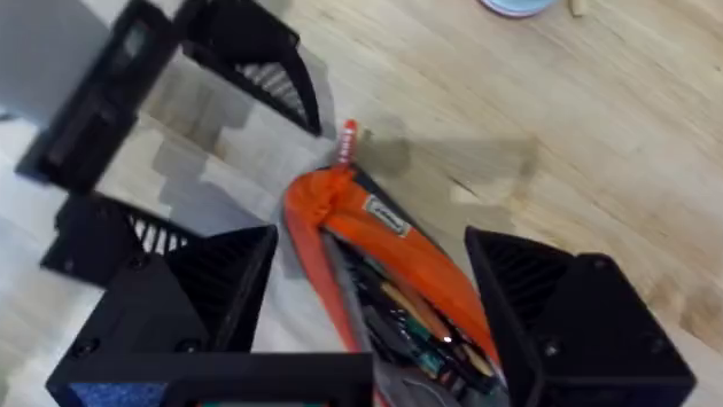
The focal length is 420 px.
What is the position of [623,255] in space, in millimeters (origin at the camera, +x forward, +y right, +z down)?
(348, 218, 43)

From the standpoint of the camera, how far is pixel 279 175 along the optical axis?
34.6 cm

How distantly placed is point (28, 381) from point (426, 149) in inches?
15.31

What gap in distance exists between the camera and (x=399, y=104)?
1.118 feet

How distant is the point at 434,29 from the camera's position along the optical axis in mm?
336

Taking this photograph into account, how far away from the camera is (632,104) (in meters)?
0.338

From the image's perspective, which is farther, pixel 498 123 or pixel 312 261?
pixel 498 123

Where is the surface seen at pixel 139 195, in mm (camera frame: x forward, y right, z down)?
(348, -183, -7)

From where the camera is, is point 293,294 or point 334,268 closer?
point 334,268

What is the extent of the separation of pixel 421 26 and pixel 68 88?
24.8 centimetres

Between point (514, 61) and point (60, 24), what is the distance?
0.300m

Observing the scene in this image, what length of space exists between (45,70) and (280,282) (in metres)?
0.219

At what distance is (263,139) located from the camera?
0.344m

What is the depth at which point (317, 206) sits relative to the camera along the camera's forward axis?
26.3 cm

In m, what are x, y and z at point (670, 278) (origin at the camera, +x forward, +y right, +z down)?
(0.348, 0.259, 0.062)

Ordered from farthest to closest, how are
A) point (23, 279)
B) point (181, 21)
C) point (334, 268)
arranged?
point (23, 279) > point (334, 268) > point (181, 21)

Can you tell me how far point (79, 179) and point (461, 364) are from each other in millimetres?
278

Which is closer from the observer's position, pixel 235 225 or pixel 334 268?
pixel 334 268

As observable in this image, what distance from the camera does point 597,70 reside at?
337 mm

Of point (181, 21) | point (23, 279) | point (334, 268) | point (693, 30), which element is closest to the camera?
point (181, 21)

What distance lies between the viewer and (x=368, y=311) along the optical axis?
32.0cm

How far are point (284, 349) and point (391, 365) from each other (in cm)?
9.6

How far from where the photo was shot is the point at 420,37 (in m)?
0.336
